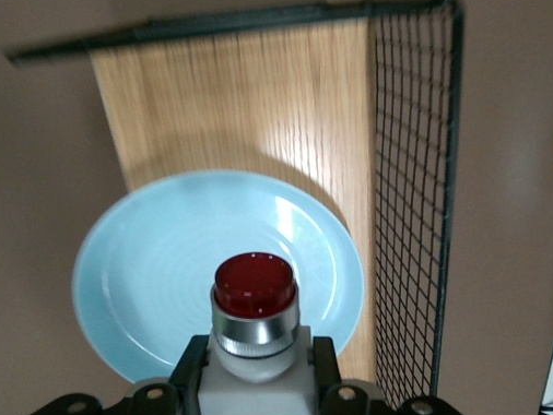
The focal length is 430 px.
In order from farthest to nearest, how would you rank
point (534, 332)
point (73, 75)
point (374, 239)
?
point (534, 332), point (73, 75), point (374, 239)

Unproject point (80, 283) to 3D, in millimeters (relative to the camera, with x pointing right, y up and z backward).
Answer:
(-119, -46, -259)

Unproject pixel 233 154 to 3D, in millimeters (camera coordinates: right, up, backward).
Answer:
(-26, 32, -255)

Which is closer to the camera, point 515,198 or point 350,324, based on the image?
point 350,324

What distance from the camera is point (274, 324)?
0.389ft

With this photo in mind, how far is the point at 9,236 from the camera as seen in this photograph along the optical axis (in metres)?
0.432

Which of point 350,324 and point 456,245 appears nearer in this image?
point 350,324

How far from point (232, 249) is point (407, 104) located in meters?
0.237

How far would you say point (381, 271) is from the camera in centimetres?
29.4

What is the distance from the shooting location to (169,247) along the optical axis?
274mm

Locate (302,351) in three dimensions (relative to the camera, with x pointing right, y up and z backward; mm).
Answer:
(8, -47, -136)

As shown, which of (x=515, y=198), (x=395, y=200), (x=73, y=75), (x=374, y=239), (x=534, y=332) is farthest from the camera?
(x=534, y=332)

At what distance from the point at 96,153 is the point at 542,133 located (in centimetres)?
44.7

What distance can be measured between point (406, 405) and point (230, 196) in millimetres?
173

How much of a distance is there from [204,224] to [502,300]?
1.391 ft

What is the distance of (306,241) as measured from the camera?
0.277m

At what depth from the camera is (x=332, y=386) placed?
0.122 m

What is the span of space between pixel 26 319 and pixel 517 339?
1.986 feet

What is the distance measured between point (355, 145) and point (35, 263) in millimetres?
368

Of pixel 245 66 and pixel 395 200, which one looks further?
pixel 395 200

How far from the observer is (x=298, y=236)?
0.275m

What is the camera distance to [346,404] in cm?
11.1

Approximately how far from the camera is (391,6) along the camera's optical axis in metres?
0.152
